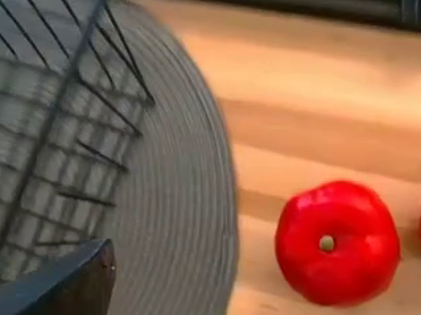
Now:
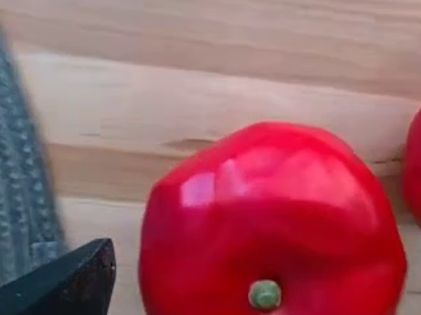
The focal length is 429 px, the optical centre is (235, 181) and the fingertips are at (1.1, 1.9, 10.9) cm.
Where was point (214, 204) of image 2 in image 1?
[309, 205]
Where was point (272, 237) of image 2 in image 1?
[333, 218]
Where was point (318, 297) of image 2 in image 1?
[351, 246]
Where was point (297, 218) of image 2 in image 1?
[344, 211]
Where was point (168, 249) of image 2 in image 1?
[287, 225]
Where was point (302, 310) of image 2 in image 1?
[344, 252]
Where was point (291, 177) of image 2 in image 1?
[345, 195]
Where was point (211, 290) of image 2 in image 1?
[306, 238]
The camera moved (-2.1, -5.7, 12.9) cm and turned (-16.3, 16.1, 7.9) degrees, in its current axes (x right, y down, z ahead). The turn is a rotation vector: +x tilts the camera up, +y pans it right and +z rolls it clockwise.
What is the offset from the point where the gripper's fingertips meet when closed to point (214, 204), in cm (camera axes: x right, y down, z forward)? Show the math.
Same point in image 1: (309, 205)
Lens distortion: small
Corrected for the turn = (309, 205) rotated by (16.3, -16.1, -7.9) degrees = (181, 79)
Parallax in y = 79 - 204 = -125 px
Pixels from centre = 79 - 181 = -102 px
Depth = (focal length * move down - pixels from centre * move ahead) / parallax = (429 * (-5.7) - (-102) * 12.9) / (-125) = (-2445.3 - (-1315.8)) / (-125) = -1129.5 / (-125) = 9.0 cm
Right of the camera = (x - centre x) * depth / focal length = (214 - 235) * 9.0 / 429 = -0.4 cm
Down from the camera = (y - centre y) * depth / focal length = (204 - 181) * 9.0 / 429 = 0.5 cm
Offset = (right, down, depth) - fingertips = (-0.4, 0.5, 9.0) - (1.1, 1.9, 10.9) = (-1.5, -1.4, -1.9) cm
Between the fingers? no
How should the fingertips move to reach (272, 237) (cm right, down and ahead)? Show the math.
Same point in image 1: (333, 218)
Lens distortion: small
Corrected for the turn = (333, 218) rotated by (16.3, -16.1, -7.9) degrees = (207, 89)
Parallax in y = 89 - 237 = -148 px
Pixels from centre = 89 - 181 = -92 px
Depth = (focal length * move down - pixels from centre * move ahead) / parallax = (429 * (-5.7) - (-92) * 12.9) / (-148) = (-2445.3 - (-1186.8)) / (-148) = -1258.5 / (-148) = 8.5 cm
Right of the camera = (x - centre x) * depth / focal length = (272 - 235) * 8.5 / 429 = 0.7 cm
Down from the camera = (y - centre y) * depth / focal length = (237 - 181) * 8.5 / 429 = 1.1 cm
Offset = (right, down, depth) - fingertips = (0.7, 1.1, 8.5) - (1.1, 1.9, 10.9) = (-0.4, -0.8, -2.4) cm
Between the fingers? maybe
